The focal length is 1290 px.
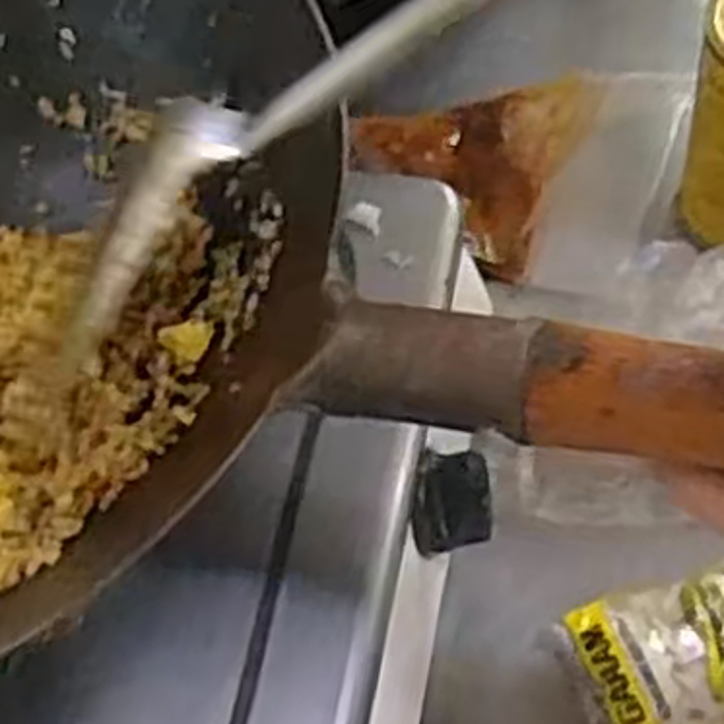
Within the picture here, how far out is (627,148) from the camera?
71.2cm

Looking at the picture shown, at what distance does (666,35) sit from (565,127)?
0.134 metres

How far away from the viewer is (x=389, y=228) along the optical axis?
1.858 ft

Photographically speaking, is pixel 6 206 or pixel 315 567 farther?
pixel 6 206

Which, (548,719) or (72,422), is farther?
(548,719)

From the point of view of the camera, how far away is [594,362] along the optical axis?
36.0 centimetres

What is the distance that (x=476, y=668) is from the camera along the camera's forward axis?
1.931 feet

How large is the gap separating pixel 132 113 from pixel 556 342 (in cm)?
24.6

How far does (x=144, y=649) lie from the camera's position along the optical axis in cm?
48.1

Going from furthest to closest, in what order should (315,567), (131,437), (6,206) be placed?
(6,206)
(315,567)
(131,437)

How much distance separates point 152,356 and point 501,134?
312 millimetres

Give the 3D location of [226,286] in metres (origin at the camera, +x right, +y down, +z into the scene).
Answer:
(-0.049, -0.028, 0.472)

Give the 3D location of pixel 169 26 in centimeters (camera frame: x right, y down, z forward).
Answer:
(-7.7, -13.5, 52.0)

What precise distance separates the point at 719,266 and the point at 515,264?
10.7 cm

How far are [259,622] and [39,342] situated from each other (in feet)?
0.433

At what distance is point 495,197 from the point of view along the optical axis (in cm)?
68.8

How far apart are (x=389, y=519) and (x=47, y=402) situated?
139 millimetres

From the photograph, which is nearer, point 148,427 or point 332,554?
point 148,427

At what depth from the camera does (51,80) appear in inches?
21.75

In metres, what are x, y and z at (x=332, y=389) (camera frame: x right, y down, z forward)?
(-0.009, 0.008, 0.390)

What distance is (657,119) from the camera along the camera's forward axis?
0.723 metres

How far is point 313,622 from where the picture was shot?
495 millimetres

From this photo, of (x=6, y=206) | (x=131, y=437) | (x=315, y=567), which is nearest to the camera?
(x=131, y=437)
